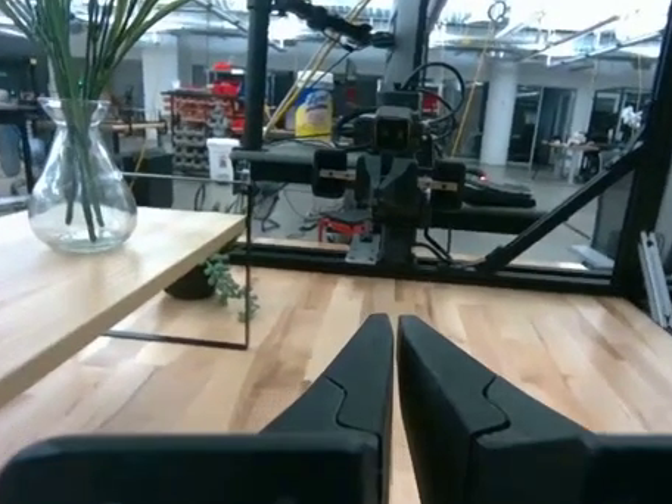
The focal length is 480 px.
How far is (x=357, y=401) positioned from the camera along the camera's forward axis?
0.215ft

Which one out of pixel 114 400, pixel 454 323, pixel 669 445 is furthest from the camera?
pixel 454 323

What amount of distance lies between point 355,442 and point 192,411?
1.328 ft

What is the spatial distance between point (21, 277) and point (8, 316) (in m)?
0.06

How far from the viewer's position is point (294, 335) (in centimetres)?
54.3

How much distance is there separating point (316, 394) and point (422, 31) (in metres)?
0.62

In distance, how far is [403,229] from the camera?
2.409 ft

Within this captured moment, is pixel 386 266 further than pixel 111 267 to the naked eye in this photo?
Yes

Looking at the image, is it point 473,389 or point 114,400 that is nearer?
point 473,389

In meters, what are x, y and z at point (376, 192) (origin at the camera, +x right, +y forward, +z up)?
(0.052, 0.609, 0.076)

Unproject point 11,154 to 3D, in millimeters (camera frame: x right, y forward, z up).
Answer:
(-2360, 3518, 712)

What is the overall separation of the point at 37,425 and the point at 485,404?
41.1 cm

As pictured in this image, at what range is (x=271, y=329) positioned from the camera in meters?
0.55

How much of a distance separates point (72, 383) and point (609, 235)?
78.7 centimetres

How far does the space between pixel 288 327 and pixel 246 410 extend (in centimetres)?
15.9

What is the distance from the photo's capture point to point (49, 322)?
0.772 feet

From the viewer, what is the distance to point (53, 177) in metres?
0.33

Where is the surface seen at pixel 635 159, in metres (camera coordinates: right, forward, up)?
(0.453, 0.700, 0.139)

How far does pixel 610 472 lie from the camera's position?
1.35 inches

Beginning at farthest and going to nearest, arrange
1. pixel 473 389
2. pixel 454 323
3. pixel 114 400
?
pixel 454 323
pixel 114 400
pixel 473 389

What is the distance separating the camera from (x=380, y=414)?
0.06m

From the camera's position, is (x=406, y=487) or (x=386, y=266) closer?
(x=406, y=487)

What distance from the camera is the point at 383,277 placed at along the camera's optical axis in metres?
0.74
